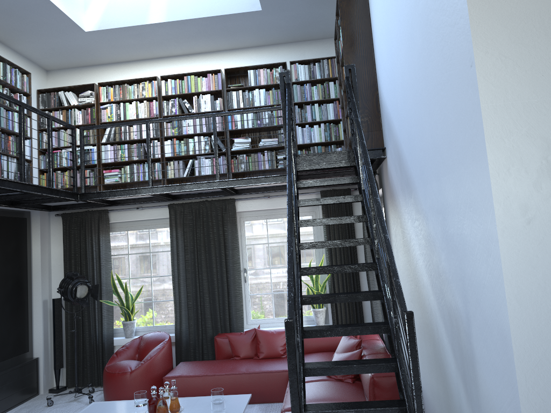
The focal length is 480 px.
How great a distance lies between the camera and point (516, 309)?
68.8 inches

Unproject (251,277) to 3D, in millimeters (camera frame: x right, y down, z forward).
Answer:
(-338, 1250, 6589)

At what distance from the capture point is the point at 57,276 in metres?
6.71

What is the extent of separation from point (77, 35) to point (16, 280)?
3.24 meters

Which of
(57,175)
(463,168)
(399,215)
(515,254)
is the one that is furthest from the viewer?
(57,175)

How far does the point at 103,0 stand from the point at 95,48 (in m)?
0.72

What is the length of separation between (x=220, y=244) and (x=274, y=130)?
5.66ft

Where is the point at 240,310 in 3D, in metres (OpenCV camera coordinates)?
(-0.47, 1.63, 6.33)

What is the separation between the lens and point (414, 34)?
285 centimetres

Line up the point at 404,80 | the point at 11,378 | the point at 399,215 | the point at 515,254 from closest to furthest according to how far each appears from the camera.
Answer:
1. the point at 515,254
2. the point at 404,80
3. the point at 399,215
4. the point at 11,378

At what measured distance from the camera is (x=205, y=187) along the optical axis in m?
5.70

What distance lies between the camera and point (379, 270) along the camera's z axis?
10.3 feet

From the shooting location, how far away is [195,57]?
22.5 feet

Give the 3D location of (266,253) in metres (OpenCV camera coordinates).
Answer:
(-0.13, 0.92, 6.61)

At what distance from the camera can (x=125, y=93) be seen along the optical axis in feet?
21.8

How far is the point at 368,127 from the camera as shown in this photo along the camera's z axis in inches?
177

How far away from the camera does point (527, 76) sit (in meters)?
1.84

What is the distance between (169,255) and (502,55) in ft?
18.5

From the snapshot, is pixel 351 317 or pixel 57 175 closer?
pixel 351 317

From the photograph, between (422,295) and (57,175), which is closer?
(422,295)

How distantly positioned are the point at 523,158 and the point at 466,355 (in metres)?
1.08

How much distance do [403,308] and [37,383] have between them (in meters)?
5.79

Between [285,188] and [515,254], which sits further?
[285,188]
